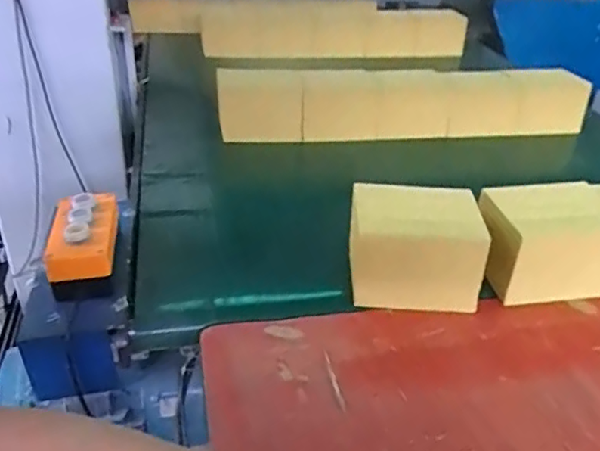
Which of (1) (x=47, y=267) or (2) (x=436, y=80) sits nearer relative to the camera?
(1) (x=47, y=267)

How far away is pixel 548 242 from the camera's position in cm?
75.2

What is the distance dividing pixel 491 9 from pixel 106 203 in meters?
1.87

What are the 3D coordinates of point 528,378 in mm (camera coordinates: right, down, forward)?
(262, 176, 664)

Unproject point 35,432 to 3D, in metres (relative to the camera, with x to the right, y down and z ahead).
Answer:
(-0.116, 0.091, 0.255)

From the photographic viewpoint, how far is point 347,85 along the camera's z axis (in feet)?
3.74

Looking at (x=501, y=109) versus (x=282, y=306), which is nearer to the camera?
(x=282, y=306)

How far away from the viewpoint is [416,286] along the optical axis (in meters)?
0.73

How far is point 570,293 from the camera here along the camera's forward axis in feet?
2.59

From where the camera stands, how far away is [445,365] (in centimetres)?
68.2

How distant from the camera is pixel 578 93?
4.166ft

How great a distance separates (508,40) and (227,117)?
156.1cm

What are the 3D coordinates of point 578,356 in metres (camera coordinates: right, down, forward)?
(0.336, 0.158, 0.698)

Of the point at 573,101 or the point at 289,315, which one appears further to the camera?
the point at 573,101

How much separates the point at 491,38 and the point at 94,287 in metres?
1.95

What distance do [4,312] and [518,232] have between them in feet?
4.66

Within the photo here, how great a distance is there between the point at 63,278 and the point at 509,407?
529mm

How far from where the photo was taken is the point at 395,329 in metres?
0.72

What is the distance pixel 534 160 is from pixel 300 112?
534mm

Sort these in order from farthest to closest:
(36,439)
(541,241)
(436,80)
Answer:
(436,80), (541,241), (36,439)

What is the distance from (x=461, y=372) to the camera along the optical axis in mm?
670

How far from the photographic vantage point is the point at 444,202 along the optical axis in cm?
75.7

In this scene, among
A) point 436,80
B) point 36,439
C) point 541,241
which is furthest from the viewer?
point 436,80
